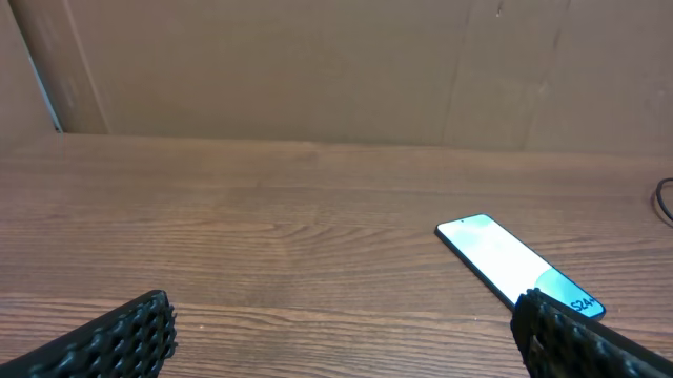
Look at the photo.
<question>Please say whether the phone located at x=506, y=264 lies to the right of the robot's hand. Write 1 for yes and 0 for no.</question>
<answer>1</answer>
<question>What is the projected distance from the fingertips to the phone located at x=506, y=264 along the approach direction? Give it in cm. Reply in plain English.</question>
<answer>Something like 20.3 centimeters.</answer>
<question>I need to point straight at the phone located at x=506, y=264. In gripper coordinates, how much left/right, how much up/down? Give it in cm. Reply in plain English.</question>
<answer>Shift 17.0 centimeters to the right and 14.5 centimeters down.</answer>
